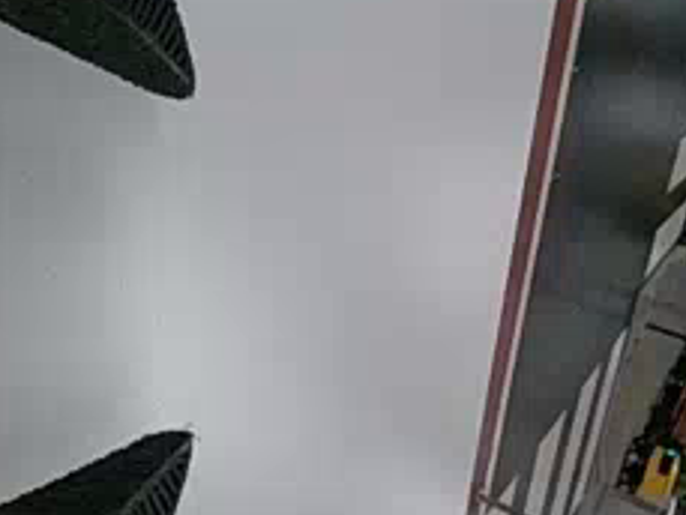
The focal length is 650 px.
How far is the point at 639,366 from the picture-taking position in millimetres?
7053

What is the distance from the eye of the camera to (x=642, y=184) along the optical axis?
4.857 meters

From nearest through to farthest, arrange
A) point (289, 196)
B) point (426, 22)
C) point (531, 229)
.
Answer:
point (289, 196)
point (426, 22)
point (531, 229)

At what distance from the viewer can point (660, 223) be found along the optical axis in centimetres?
608.4

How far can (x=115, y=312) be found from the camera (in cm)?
24.1

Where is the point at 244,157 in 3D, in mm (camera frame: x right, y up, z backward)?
(-37, 40, -267)

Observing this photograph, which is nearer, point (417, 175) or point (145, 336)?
point (145, 336)

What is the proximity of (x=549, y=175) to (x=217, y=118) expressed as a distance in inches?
116.07

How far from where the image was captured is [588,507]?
6738 millimetres

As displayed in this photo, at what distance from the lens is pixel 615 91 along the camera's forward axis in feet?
11.609

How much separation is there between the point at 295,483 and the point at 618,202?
4425 mm

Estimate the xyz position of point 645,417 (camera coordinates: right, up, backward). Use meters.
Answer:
(4.393, -2.344, -8.835)

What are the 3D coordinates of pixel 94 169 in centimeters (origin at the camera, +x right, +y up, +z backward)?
(-7.6, 2.8, -21.9)

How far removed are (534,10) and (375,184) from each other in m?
0.197

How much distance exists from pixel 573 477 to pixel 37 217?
639.1cm

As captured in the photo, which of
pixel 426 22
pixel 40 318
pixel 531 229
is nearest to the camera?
pixel 40 318

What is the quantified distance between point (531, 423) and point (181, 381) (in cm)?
408.3

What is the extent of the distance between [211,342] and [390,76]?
0.156m

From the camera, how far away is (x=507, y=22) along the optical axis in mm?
412

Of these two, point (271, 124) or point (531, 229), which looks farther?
point (531, 229)

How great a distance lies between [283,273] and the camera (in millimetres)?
307

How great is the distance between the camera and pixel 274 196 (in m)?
0.287

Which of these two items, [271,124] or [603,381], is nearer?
[271,124]
